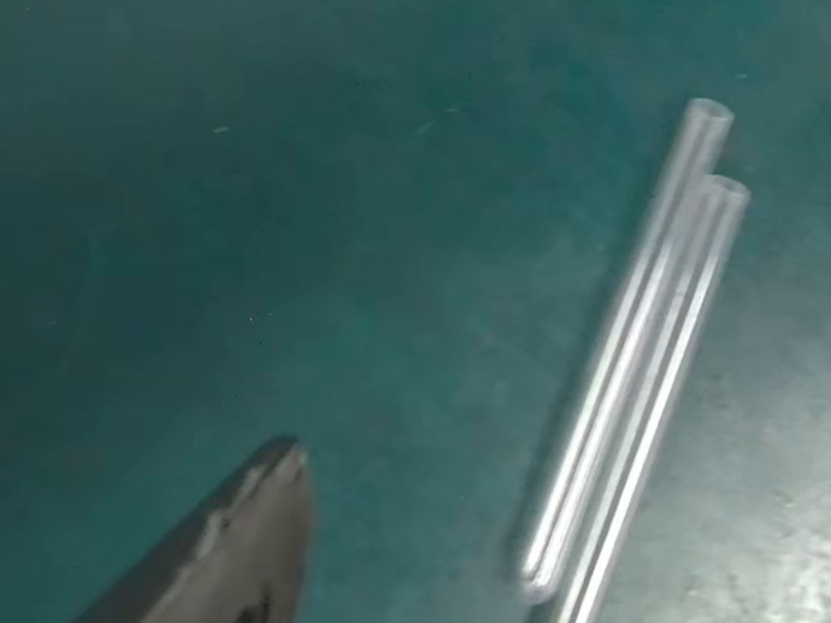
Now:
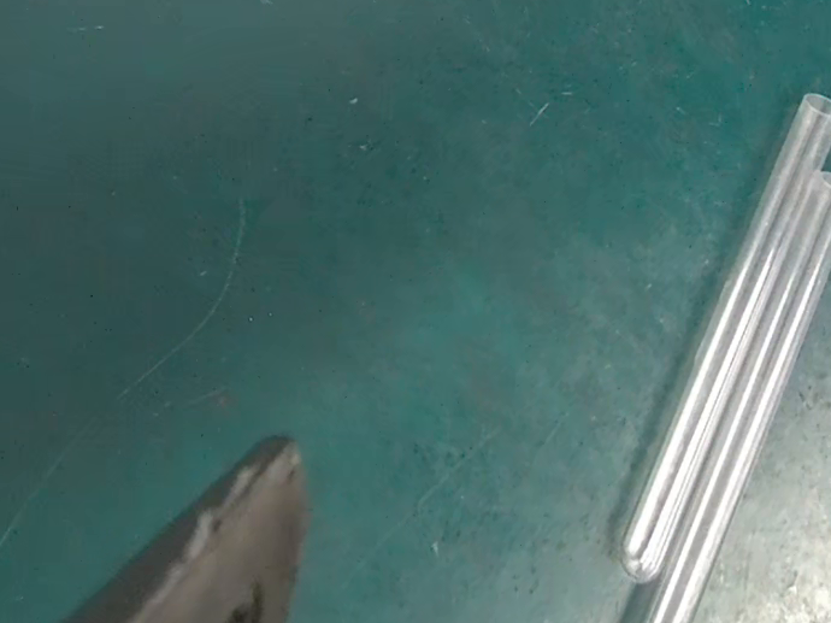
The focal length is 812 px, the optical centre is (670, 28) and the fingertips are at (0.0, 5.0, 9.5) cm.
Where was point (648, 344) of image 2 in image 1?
[542, 360]
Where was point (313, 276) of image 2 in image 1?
[179, 316]
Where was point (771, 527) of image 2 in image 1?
[668, 533]
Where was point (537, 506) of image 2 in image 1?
[427, 536]
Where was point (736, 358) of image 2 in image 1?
[631, 367]
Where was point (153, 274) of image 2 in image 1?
out of view
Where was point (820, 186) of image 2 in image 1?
[711, 189]
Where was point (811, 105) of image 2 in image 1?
[699, 110]
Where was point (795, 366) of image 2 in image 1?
[690, 371]
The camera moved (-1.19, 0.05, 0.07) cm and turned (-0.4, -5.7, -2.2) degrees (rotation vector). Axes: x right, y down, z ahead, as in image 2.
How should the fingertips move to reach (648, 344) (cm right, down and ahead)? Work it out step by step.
Match in image 1: (542, 360)
Lens distortion: small
With the camera's turn undone = (542, 360) rotated by (0.4, 5.7, 2.2) degrees = (612, 346)
Shift in x = 612 − 648 = -36 px
Pixels from centre = 612 − 670 = -58 px
Depth = (focal length × move right − pixels from centre × move ahead) / shift = (812 × (-1.19) − (-58) × 0.07) / (-36) = (-966.28 − (-4.06)) / (-36) = -962.22 / (-36) = 26.7 cm
Right of the camera ≈ -0.7 cm
Down from the camera ≈ 9.7 cm
Offset = (right, down, depth) − fingertips = (-0.7, 9.7, 26.7) − (0.0, 5.0, 9.5) = (-0.7, 4.7, 17.2) cm
Between the fingers? no
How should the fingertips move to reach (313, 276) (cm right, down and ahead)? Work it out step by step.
Match in image 1: (179, 316)
Lens distortion: small
With the camera's turn undone = (179, 316) rotated by (0.4, 5.7, 2.2) degrees = (275, 278)
Shift in x = 275 − 313 = -38 px
Pixels from centre = 275 − 670 = -395 px
Depth = (focal length × move right − pixels from centre × move ahead) / shift = (812 × (-1.19) − (-395) × 0.07) / (-38) = (-966.28 − (-27.65)) / (-38) = -938.63 / (-38) = 24.7 cm
Right of the camera ≈ -10.9 cm
Down from the camera ≈ 7.1 cm
Offset = (right, down, depth) − fingertips = (-10.9, 7.1, 24.7) − (0.0, 5.0, 9.5) = (-10.9, 2.1, 15.2) cm
Between the fingers? no
